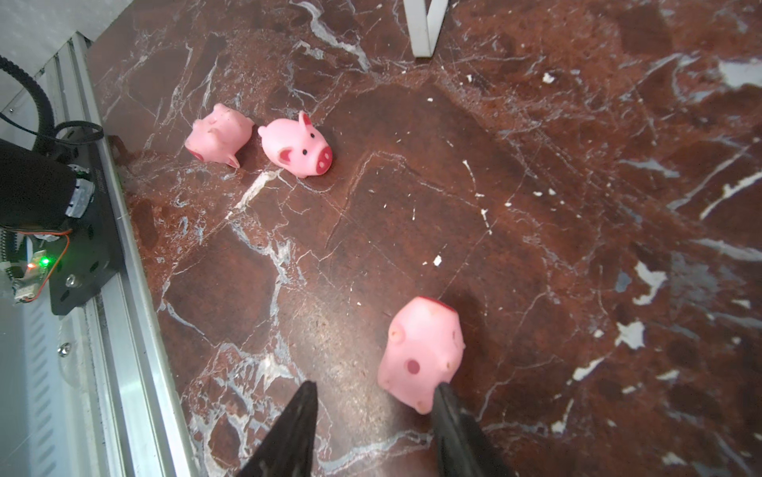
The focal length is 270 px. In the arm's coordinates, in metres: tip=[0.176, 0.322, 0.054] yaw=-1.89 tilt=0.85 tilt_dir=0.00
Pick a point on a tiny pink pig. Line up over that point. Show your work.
Tiny pink pig: pixel (220, 134)
Spot straight below the gripper: (385, 384)
Error right in the picture ≈ -0.115 m
Error up in the picture ≈ 0.145 m
Picture right, in the arm's axes = (cos(yaw), sin(yaw)) = (cos(-1.89), sin(-1.89)) = (-0.314, -0.949)
Picture up, in the arm's axes = (-sin(yaw), cos(yaw)) = (0.949, -0.314)
Move = error right × picture right + error up × picture up = -0.115 × (-0.314, -0.949) + 0.145 × (0.949, -0.314) = (0.174, 0.064) m
Goal = tip + move = (0.176, 0.322) + (0.174, 0.064) = (0.350, 0.386) m
Length of the move = √(0.174² + 0.064²) = 0.185 m
Already lined up (within 0.02 m)? 0.185 ≥ 0.02, so no
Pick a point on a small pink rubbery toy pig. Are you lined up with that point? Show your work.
Small pink rubbery toy pig: pixel (295, 144)
Spot straight below the gripper: (385, 384)
Error right in the picture ≈ -0.052 m
Error up in the picture ≈ 0.122 m
Picture right, in the arm's axes = (cos(yaw), sin(yaw)) = (cos(-1.89), sin(-1.89)) = (-0.314, -0.949)
Picture up, in the arm's axes = (-sin(yaw), cos(yaw)) = (0.949, -0.314)
Move = error right × picture right + error up × picture up = -0.052 × (-0.314, -0.949) + 0.122 × (0.949, -0.314) = (0.132, 0.011) m
Goal = tip + move = (0.176, 0.322) + (0.132, 0.011) = (0.308, 0.333) m
Length of the move = √(0.132² + 0.011²) = 0.132 m
Lined up (within 0.02 m)? 0.132 ≥ 0.02, so no
